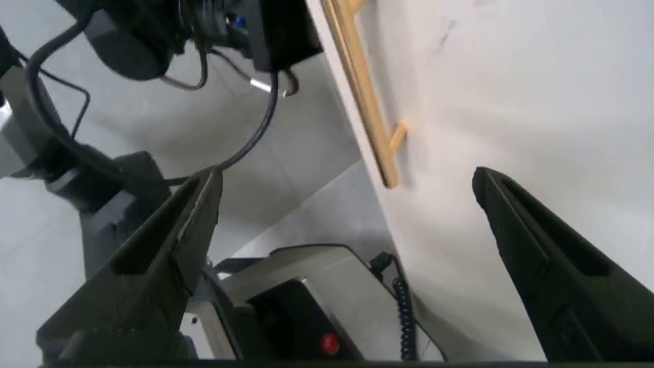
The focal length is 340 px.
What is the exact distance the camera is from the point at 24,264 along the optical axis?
695 millimetres

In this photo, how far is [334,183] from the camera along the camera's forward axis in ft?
3.302

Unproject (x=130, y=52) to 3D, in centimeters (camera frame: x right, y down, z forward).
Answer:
(-14.4, -9.6, 24.8)

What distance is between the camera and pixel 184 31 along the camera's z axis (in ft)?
0.836

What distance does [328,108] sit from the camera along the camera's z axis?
85.8cm

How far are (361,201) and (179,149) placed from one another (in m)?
0.481

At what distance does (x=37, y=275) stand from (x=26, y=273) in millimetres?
22

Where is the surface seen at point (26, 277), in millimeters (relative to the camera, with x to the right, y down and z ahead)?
(-637, 203, 713)

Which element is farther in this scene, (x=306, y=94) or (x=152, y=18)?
(x=306, y=94)

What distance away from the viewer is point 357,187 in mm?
967

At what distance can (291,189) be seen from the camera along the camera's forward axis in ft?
3.131

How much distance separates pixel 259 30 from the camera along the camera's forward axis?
0.217 m

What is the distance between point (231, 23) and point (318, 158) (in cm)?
71.8

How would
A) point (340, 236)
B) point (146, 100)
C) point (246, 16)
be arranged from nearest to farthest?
1. point (246, 16)
2. point (146, 100)
3. point (340, 236)

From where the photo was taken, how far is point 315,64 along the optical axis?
30.52 inches

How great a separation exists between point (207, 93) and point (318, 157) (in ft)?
1.153

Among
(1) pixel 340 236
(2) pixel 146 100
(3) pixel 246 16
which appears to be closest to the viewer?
(3) pixel 246 16

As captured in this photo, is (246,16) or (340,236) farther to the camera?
(340,236)

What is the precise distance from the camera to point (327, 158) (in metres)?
0.958

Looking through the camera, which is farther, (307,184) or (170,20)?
(307,184)

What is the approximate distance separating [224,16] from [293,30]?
0.047m

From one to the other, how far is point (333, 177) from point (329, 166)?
0.048 m

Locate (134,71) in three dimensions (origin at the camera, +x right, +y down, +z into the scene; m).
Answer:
(-0.149, -0.088, 0.262)
